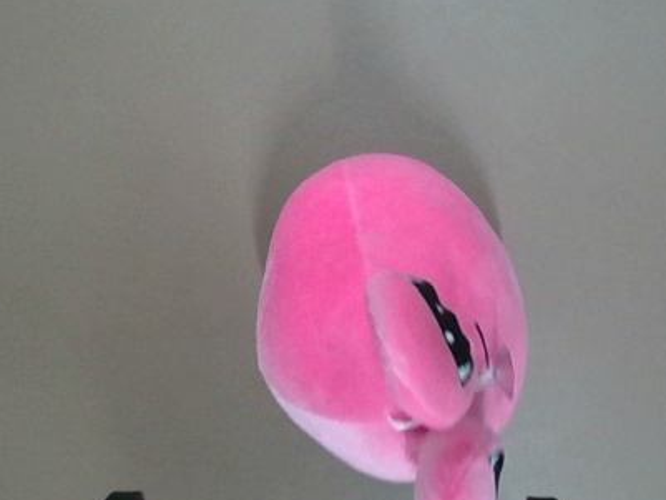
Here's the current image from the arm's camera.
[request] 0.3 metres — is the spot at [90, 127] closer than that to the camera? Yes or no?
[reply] no
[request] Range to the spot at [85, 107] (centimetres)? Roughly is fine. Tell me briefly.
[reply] From the lens, the spot at [85, 107] is about 43 centimetres away.
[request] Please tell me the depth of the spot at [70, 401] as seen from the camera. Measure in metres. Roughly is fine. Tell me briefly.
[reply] The depth of the spot at [70, 401] is 0.48 metres.
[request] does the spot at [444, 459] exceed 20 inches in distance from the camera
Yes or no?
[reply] no
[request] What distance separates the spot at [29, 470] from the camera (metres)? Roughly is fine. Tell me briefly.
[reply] The camera sees the spot at [29, 470] at a depth of 0.50 metres.
